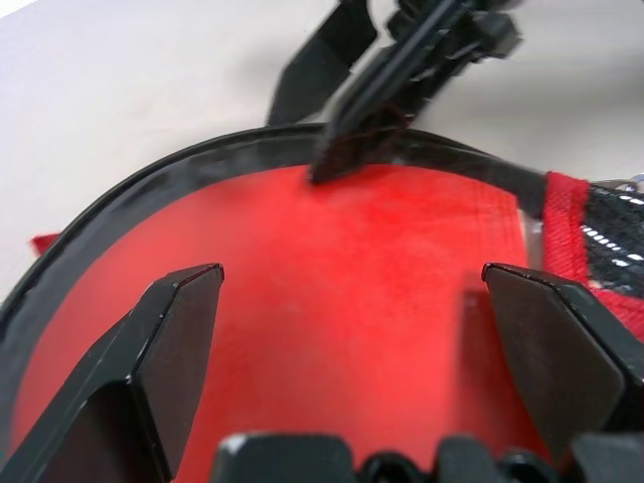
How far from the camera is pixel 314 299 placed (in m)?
0.117

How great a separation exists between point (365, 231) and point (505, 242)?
44 millimetres

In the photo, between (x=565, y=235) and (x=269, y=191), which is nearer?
(x=565, y=235)

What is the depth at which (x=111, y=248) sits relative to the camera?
14.5 centimetres

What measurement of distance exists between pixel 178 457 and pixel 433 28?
0.418 ft

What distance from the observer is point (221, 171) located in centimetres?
16.2

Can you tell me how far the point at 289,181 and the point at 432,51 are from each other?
0.222 ft

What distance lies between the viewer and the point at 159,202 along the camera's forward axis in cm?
16.2

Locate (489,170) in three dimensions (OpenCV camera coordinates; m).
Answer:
(0.061, -0.027, 0.144)

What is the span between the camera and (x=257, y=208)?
14.5 cm

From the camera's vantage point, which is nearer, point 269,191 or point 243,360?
point 243,360

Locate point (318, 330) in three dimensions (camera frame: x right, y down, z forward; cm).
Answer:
(-0.1, 2.4, 11.0)

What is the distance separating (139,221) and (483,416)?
13.5cm

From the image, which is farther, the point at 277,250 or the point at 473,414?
the point at 277,250

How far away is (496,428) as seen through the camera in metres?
0.087

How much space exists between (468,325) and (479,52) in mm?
89

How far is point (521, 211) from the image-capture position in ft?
0.427

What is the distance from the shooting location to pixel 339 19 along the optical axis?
169mm

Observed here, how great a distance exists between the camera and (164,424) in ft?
0.214

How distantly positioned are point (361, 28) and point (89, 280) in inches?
5.87

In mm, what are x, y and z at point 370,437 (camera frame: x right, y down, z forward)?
(11, 45, 91)
